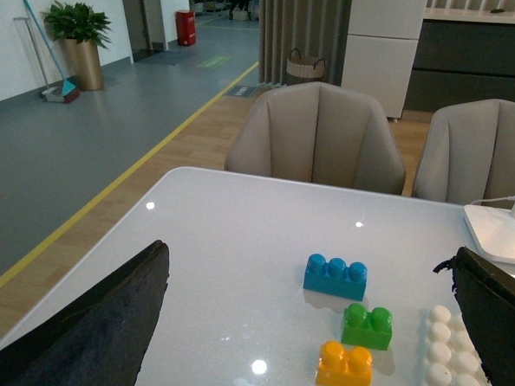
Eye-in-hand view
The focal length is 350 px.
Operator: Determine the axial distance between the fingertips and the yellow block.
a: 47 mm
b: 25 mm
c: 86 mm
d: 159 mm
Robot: d: 159 mm
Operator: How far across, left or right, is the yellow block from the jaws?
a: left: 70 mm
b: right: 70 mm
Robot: b: right: 70 mm
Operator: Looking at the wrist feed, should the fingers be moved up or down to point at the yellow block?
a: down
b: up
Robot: a: down
